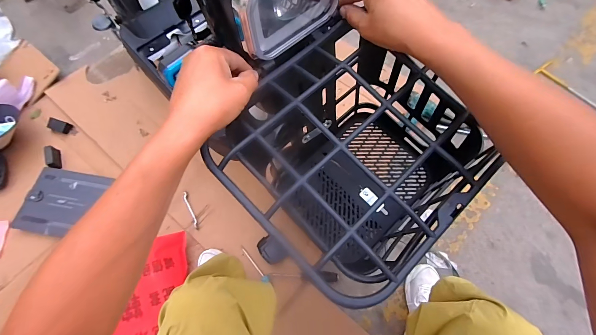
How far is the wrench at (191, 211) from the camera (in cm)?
96.8
